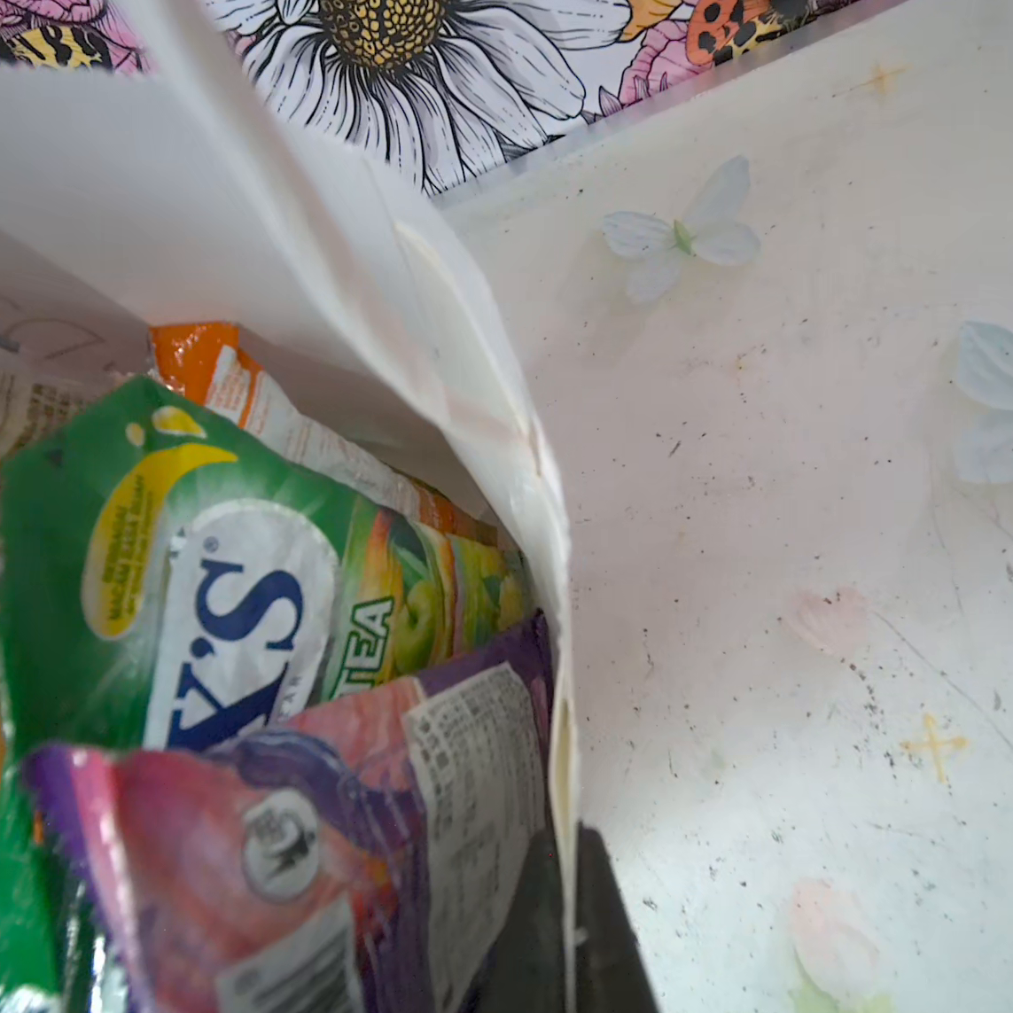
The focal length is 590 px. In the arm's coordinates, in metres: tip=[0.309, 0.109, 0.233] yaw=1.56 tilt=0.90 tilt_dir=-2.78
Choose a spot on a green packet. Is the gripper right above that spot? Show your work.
Green packet: pixel (213, 594)
Where the gripper would land: (754, 791)
Error right in the image ≈ -0.053 m
Error up in the image ≈ 0.040 m
Image right, in the arm's axes = (cos(yaw), sin(yaw)) = (cos(1.56), sin(1.56)) = (0.011, 1.000)
Image up, in the arm's axes = (-sin(yaw), cos(yaw)) = (-1.000, 0.011)
Move = error right · image right + error up · image up = -0.053 · (0.011, 1.000) + 0.040 · (-1.000, 0.011) = (-0.041, -0.053) m
Target = tip + move = (0.309, 0.109) + (-0.041, -0.053) = (0.268, 0.056) m
Length of the move = √((-0.041)² + (-0.053)²) = 0.067 m
Lined up (within 0.02 m)? 0.067 ≥ 0.02, so no
